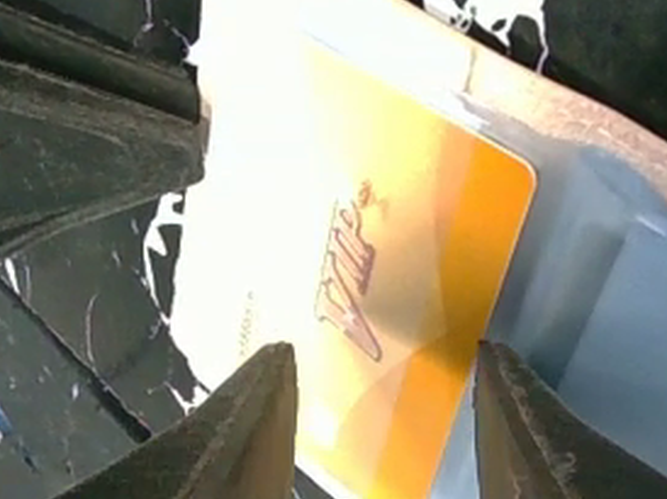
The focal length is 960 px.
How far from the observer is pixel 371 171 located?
0.15 meters

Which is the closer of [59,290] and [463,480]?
[463,480]

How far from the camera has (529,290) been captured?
14.0 centimetres

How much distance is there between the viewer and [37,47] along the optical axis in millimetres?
168

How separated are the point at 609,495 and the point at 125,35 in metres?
0.15

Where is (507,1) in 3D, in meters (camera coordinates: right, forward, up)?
(0.024, 0.131, 0.034)

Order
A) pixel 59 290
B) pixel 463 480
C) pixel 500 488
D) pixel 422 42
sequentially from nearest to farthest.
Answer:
pixel 500 488 < pixel 422 42 < pixel 463 480 < pixel 59 290

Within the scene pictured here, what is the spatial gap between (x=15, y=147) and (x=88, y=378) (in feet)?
0.44

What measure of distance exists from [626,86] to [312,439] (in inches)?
3.92

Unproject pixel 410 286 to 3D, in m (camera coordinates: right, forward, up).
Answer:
(0.013, 0.157, -0.006)

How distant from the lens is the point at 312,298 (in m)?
0.18

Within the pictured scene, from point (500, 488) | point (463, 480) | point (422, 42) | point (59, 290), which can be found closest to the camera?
point (500, 488)

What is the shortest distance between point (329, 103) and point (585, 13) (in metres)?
0.05

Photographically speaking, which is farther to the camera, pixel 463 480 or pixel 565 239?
pixel 463 480

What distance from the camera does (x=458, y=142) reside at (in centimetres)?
14.1

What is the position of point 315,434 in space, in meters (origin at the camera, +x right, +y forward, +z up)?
(-0.003, 0.190, -0.036)

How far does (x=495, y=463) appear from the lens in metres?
0.12

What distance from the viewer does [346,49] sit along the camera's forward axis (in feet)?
0.50

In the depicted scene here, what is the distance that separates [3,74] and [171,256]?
0.07 m

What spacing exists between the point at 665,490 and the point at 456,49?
74 millimetres

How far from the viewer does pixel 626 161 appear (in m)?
0.12

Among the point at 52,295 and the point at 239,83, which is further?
the point at 52,295

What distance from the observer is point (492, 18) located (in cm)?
13.4
